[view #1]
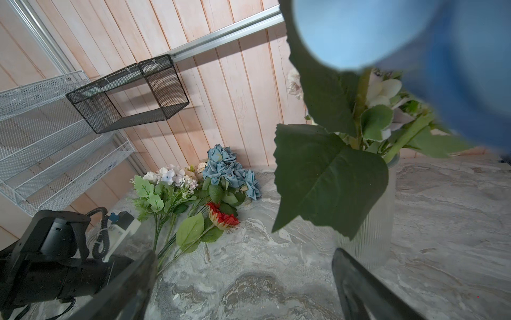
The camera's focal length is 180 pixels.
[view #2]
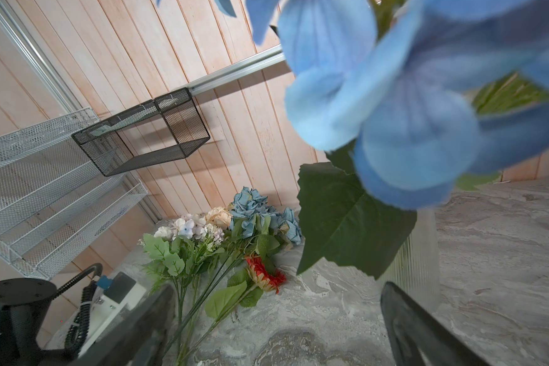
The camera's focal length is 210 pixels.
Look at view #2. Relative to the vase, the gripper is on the left.
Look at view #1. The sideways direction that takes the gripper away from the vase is left.
